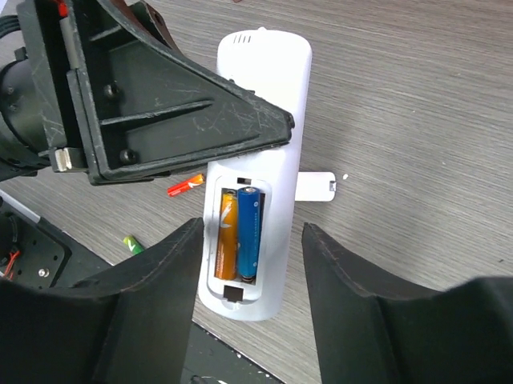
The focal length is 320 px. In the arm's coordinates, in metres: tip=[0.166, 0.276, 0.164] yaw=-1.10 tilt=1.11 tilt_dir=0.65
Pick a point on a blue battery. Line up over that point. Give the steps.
Blue battery: at (248, 195)
Spot straight below the gripper: (251, 229)
Error right in the picture ≈ 0.003 m
Error up in the picture ≈ 0.014 m
Picture right, in the arm's axes = (cos(yaw), sin(yaw)) = (cos(-1.10), sin(-1.10)) = (0.454, -0.891)
Picture up, in the arm's axes = (-sin(yaw), cos(yaw)) = (0.891, 0.454)
Move = error right × picture right + error up × picture up = 0.003 × (0.454, -0.891) + 0.014 × (0.891, 0.454) = (0.014, 0.004) m
Goal = tip + move = (0.166, 0.276) + (0.014, 0.004) = (0.180, 0.280) m
Distance to move = √(0.014² + 0.004²) = 0.015 m
Already lined up (within 0.02 m)? 0.015 < 0.02, so yes
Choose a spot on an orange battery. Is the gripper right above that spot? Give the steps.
Orange battery: at (227, 240)
Spot straight below the gripper: (251, 229)
Error right in the picture ≈ -0.010 m
Error up in the picture ≈ -0.005 m
Picture right, in the arm's axes = (cos(yaw), sin(yaw)) = (cos(-1.10), sin(-1.10)) = (0.454, -0.891)
Picture up, in the arm's axes = (-sin(yaw), cos(yaw)) = (0.891, 0.454)
Move = error right × picture right + error up × picture up = -0.010 × (0.454, -0.891) + (-0.005) × (0.891, 0.454) = (-0.009, 0.007) m
Goal = tip + move = (0.166, 0.276) + (-0.009, 0.007) = (0.157, 0.283) m
Distance to move = √((-0.009)² + 0.007²) = 0.011 m
Lined up (within 0.02 m)? 0.011 < 0.02, so yes
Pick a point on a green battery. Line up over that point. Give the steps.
Green battery: at (132, 244)
Spot straight below the gripper: (251, 229)
Error right in the picture ≈ -0.183 m
Error up in the picture ≈ -0.001 m
Picture right, in the arm's axes = (cos(yaw), sin(yaw)) = (cos(-1.10), sin(-1.10)) = (0.454, -0.891)
Picture up, in the arm's axes = (-sin(yaw), cos(yaw)) = (0.891, 0.454)
Move = error right × picture right + error up × picture up = -0.183 × (0.454, -0.891) + (-0.001) × (0.891, 0.454) = (-0.084, 0.163) m
Goal = tip + move = (0.166, 0.276) + (-0.084, 0.163) = (0.082, 0.439) m
Distance to move = √((-0.084)² + 0.163²) = 0.183 m
Already lined up (within 0.02 m)? 0.183 ≥ 0.02, so no
